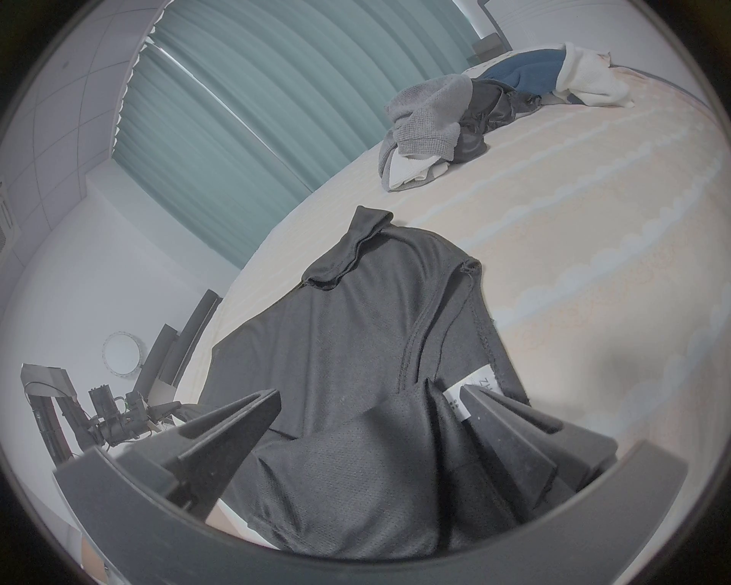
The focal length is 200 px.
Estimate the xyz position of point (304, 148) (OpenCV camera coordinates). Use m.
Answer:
(-0.470, -1.117, 1.275)

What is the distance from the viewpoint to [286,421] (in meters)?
0.156

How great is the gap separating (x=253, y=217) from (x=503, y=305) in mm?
2190

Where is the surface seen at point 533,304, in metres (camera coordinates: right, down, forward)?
(0.099, 0.007, 0.094)

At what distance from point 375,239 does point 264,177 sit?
1769 millimetres

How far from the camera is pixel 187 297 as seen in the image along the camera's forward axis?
1841 mm

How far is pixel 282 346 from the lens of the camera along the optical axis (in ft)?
0.783

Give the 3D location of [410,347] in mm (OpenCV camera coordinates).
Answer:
(31, 37, 132)

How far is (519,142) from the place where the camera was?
0.602 ft

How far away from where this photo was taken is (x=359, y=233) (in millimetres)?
242

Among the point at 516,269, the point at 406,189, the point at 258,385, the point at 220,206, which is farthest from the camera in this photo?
the point at 220,206

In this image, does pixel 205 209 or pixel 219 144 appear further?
pixel 205 209

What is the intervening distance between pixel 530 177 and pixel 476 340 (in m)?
0.179

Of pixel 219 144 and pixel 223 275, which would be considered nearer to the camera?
pixel 219 144

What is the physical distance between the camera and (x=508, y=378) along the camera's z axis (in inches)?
3.23

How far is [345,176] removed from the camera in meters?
0.815

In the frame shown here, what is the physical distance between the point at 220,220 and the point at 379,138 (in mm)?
1804

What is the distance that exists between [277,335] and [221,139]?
1.946m

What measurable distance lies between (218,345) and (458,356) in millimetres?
599

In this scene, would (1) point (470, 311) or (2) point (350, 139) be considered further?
(2) point (350, 139)

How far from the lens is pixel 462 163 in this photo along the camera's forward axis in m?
0.240

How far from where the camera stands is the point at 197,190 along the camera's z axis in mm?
1480

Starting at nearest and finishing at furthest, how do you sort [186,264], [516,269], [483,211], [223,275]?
1. [516,269]
2. [483,211]
3. [186,264]
4. [223,275]
